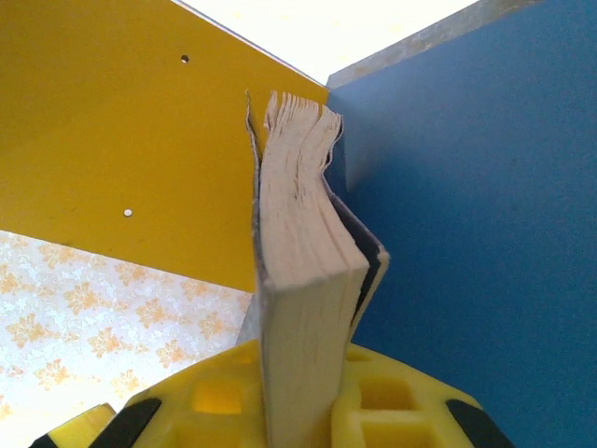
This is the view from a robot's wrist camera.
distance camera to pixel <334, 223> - 2.6 in
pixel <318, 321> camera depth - 2.2 in
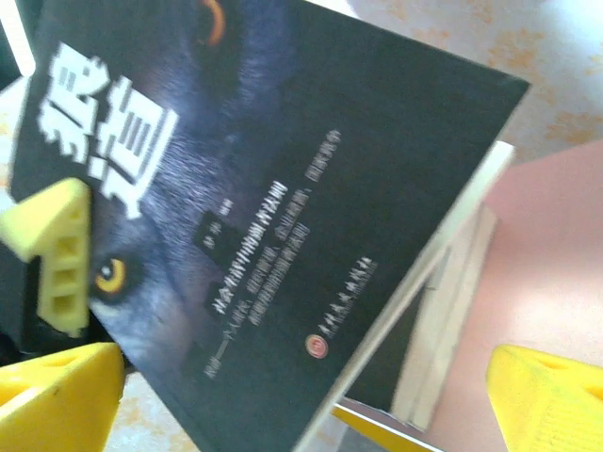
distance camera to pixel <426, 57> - 3.4 in
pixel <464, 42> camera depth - 16.2 in
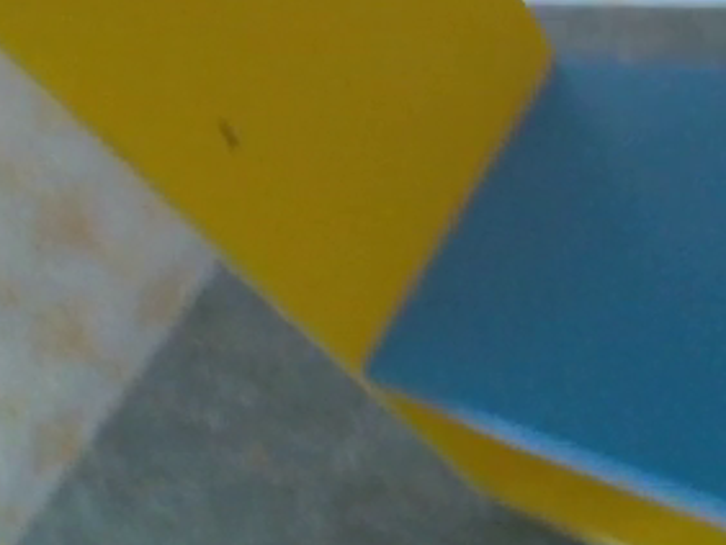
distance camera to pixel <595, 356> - 15.6 in
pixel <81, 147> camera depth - 32.1 in
